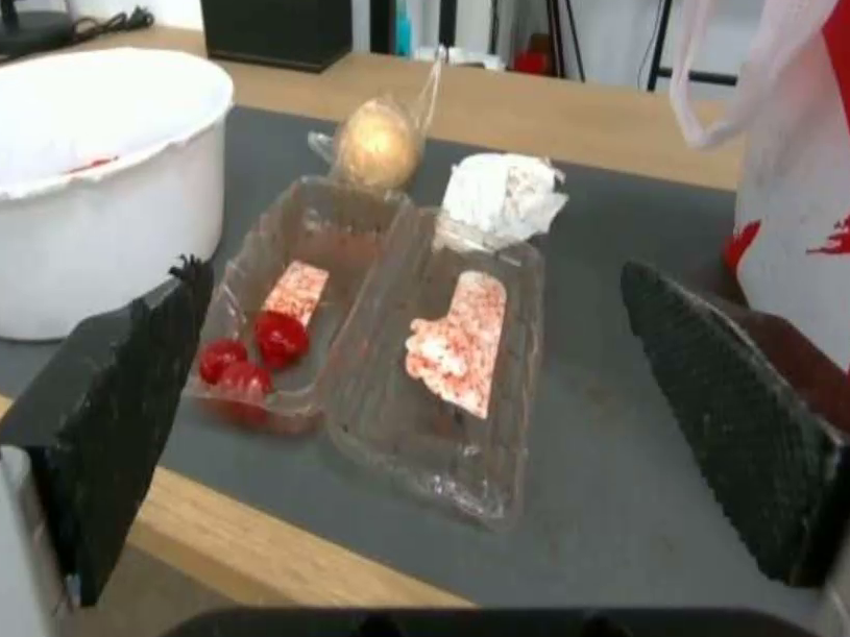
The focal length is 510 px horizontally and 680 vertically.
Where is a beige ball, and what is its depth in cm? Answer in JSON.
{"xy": [378, 145], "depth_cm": 46.0}
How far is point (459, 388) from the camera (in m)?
0.29
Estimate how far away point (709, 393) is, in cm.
9.5
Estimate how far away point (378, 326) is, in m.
0.35
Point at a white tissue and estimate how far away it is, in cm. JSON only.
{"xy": [506, 197], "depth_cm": 45.2}
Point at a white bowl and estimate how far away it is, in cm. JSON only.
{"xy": [37, 247], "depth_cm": 30.1}
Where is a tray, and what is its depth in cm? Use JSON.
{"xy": [336, 226], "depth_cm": 43.6}
